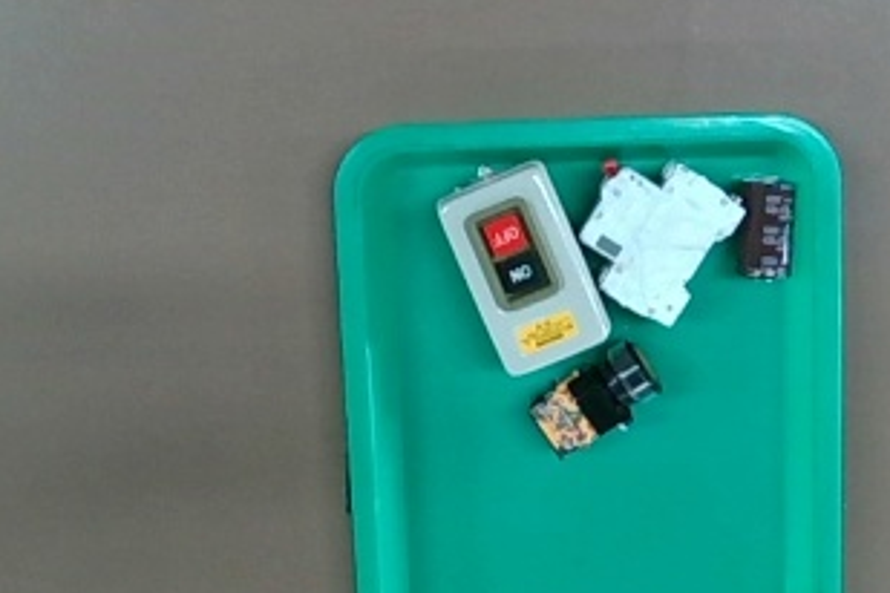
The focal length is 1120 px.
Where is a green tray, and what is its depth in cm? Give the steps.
Location: (640, 577)
Edges: (349, 428), (838, 410)
Size in the image = sqrt((838 - 349)^2 + (428 - 410)^2) = 489 px
Physical size ≈ 26.4 cm
Distance from the camera = focal length * physical size / size in the image = 1120 * 26.4 / 489 = 60.5 cm
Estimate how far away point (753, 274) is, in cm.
58.5
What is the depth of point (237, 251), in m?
0.605
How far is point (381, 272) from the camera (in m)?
0.596
